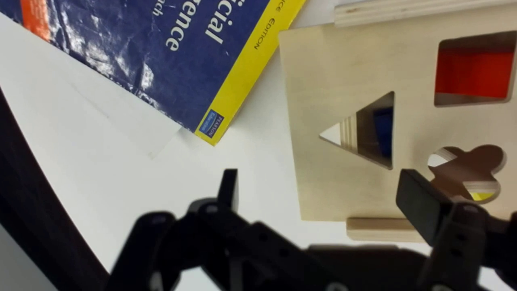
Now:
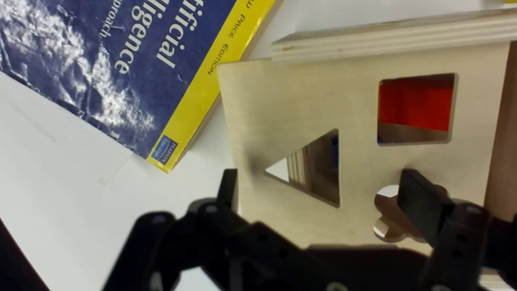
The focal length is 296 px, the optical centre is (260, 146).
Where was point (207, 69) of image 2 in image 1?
[253, 44]
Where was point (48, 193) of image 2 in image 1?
[100, 167]
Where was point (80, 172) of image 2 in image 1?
[130, 147]
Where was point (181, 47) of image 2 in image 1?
[229, 22]
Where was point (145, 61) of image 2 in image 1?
[195, 38]
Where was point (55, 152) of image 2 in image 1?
[107, 128]
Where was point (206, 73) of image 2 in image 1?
[252, 48]
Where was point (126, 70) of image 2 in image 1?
[176, 47]
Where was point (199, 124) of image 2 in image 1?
[245, 98]
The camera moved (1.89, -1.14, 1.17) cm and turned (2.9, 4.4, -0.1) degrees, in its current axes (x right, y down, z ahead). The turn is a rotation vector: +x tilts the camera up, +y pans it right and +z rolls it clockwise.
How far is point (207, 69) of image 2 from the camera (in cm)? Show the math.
In image 1: (253, 44)
Lens distortion: small
Corrected for the turn = (253, 44) rotated by (-2.9, -4.4, 0.1) degrees = (231, 60)
Disparity in x = 231 − 207 = 24 px
Pixels from centre = 231 − 260 = -29 px
Depth = (focal length × move right − pixels from centre × move ahead) / disparity = (296 × 1.89 − (-29) × 1.17) / 24 = (559.44 − (-33.93)) / 24 = 593.37 / 24 = 24.7 cm
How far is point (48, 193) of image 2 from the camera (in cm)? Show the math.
In image 1: (100, 167)
Lens distortion: small
Corrected for the turn = (100, 167) rotated by (-2.9, -4.4, 0.1) degrees = (68, 183)
Disparity in x = 68 − 48 = 20 px
Pixels from centre = 68 − 260 = -192 px
Depth = (focal length × move right − pixels from centre × move ahead) / disparity = (296 × 1.89 − (-192) × 1.17) / 20 = (559.44 − (-224.64)) / 20 = 784.08 / 20 = 39.2 cm
